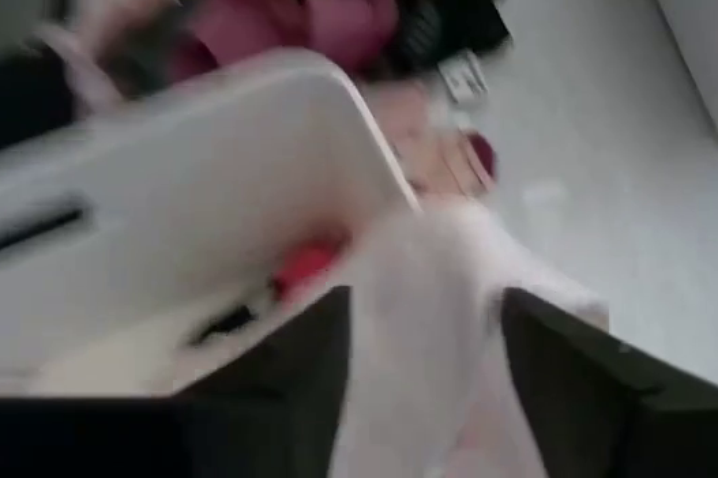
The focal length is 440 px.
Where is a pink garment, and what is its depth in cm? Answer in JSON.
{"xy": [250, 21], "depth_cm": 31.0}
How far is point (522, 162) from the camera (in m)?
0.399
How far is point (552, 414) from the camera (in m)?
0.084
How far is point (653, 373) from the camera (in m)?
0.063
